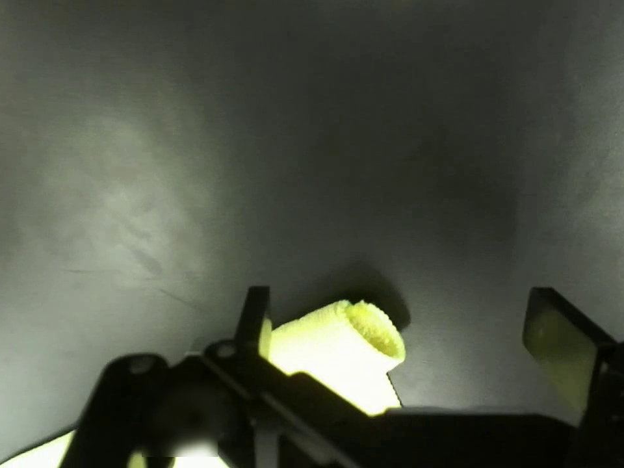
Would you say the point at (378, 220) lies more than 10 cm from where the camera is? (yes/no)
yes
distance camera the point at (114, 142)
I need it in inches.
9.3 in
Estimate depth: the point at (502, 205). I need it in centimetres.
20.0 cm
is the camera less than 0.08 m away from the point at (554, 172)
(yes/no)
no
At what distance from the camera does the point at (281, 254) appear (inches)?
9.2 in
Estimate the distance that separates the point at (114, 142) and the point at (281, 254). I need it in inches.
3.9 in
